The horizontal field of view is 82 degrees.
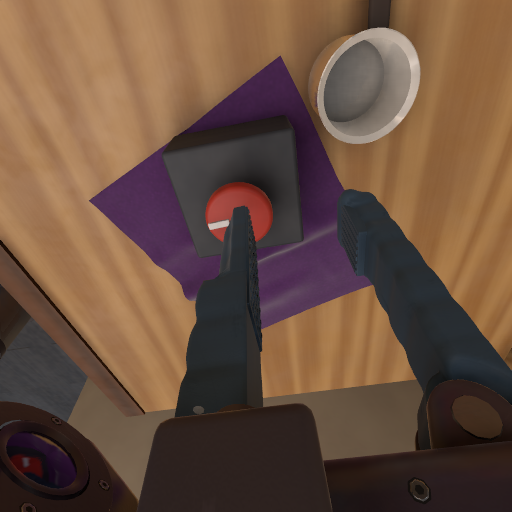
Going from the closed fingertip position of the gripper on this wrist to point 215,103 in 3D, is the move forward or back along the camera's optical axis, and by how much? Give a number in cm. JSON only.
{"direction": "forward", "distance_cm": 6.0}

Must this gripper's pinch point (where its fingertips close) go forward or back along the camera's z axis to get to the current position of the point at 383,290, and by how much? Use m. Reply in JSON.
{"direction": "back", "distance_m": 0.063}

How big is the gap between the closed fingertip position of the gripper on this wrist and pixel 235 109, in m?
0.131

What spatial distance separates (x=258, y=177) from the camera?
24.9 centimetres

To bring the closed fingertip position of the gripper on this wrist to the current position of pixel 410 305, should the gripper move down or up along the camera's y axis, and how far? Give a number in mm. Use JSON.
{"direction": "down", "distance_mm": 39}

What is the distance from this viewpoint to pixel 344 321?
44.7 cm

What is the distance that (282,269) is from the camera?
1.248 ft

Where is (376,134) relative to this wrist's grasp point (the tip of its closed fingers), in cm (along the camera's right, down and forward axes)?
(9.8, -7.7, 2.9)

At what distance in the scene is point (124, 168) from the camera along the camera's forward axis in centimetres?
29.5

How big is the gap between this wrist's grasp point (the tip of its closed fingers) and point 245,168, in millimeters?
67

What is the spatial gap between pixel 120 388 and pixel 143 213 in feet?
1.225

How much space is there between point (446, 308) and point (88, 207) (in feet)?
1.114

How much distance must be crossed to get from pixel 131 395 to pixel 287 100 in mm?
566

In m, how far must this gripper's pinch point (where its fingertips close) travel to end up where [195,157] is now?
0.084

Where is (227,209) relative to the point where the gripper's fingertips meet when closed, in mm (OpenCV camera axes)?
(-21, -17, 30)

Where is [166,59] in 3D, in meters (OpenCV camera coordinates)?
(-0.075, -0.164, 0.242)

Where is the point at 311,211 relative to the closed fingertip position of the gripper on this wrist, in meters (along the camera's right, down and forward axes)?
(0.065, -0.030, 0.126)

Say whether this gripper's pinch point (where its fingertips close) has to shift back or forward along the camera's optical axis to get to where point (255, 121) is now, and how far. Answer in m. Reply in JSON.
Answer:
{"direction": "forward", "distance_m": 0.062}

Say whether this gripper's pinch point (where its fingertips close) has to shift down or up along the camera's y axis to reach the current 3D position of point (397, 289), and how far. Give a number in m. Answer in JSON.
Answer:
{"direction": "down", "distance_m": 0.034}

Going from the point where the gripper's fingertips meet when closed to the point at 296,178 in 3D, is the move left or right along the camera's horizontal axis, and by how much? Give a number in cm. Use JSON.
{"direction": "right", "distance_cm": 3.7}
